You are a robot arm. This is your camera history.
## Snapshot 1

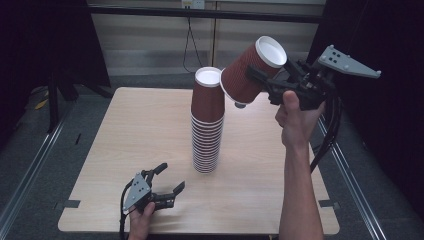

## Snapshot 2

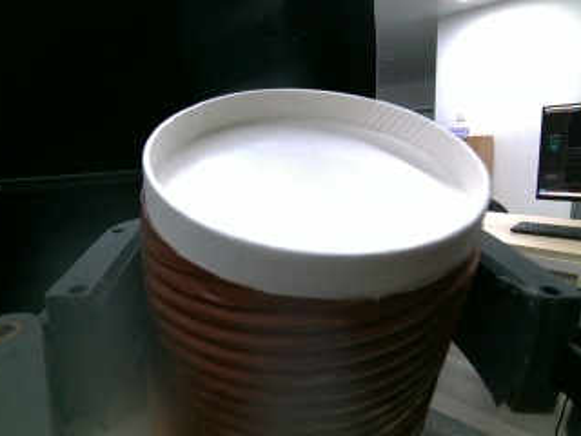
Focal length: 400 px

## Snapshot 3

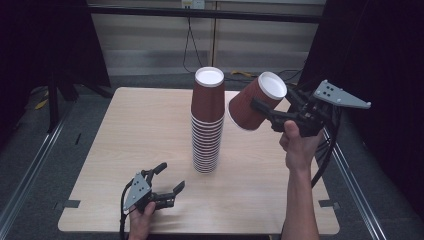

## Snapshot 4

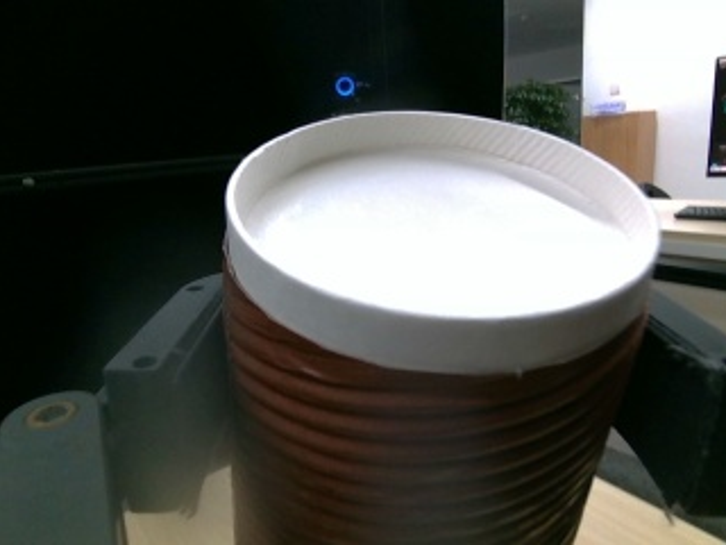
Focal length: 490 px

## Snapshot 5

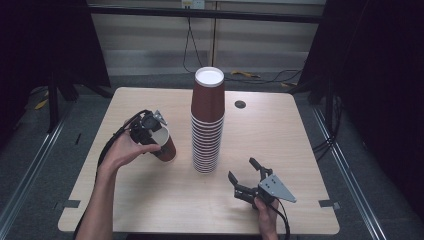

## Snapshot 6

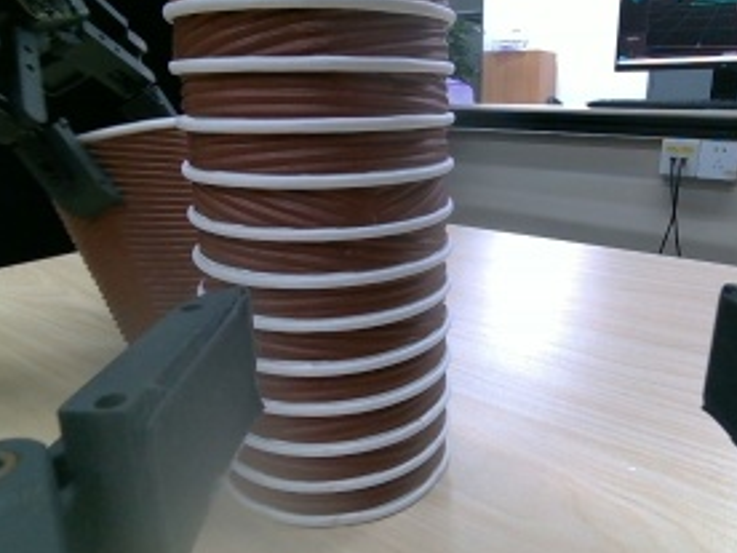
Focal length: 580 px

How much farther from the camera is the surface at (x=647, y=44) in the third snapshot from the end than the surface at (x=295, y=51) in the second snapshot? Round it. 100 in.
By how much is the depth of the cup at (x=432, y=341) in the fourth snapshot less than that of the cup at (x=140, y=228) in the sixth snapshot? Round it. 9 in.
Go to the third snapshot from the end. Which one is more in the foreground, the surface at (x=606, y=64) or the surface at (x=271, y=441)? The surface at (x=271, y=441).
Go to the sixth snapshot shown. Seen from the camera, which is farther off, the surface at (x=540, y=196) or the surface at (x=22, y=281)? The surface at (x=540, y=196).
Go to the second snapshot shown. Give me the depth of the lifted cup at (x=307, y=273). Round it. About 2 in.
